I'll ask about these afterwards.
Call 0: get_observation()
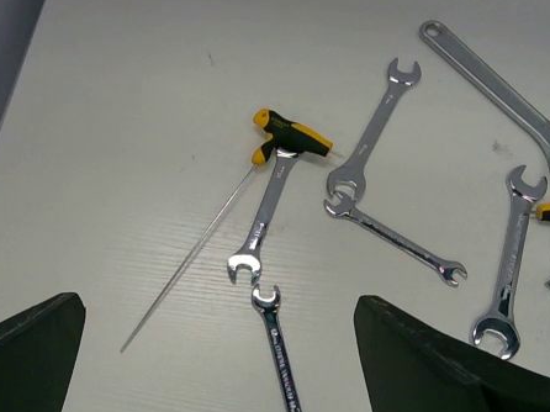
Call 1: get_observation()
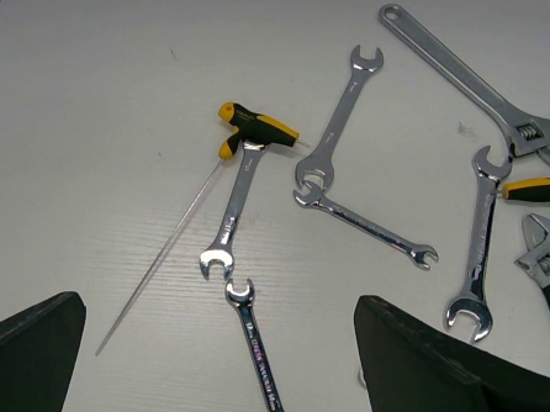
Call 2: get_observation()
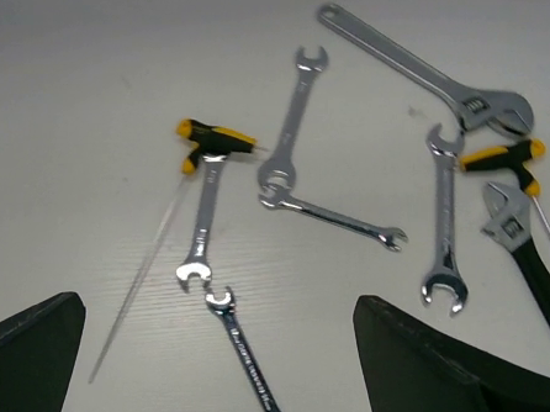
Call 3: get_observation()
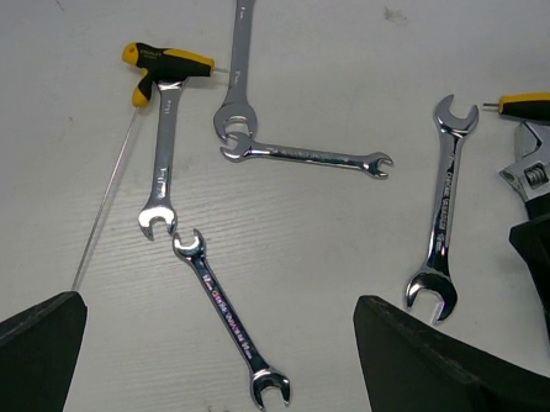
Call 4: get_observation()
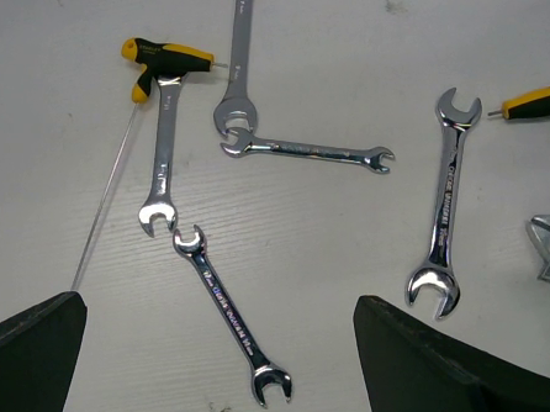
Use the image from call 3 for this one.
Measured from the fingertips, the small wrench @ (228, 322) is 207 millimeters away.
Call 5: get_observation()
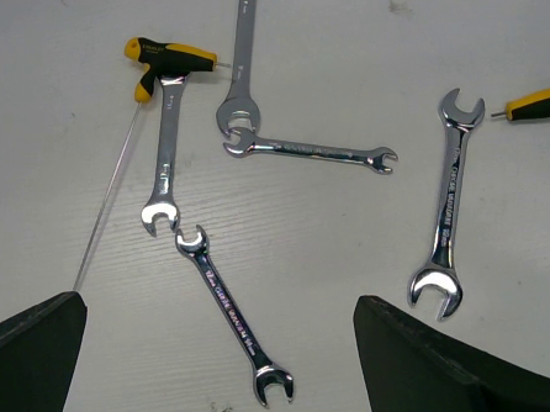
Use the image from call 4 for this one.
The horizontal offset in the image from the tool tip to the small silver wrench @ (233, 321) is 4 millimeters to the right.
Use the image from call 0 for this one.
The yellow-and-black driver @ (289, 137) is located 312 millimeters from the end effector's fingertips.
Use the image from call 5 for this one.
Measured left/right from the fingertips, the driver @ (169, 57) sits 48 millimeters to the left.
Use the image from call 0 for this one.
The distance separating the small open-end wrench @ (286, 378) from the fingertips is 248 millimeters.
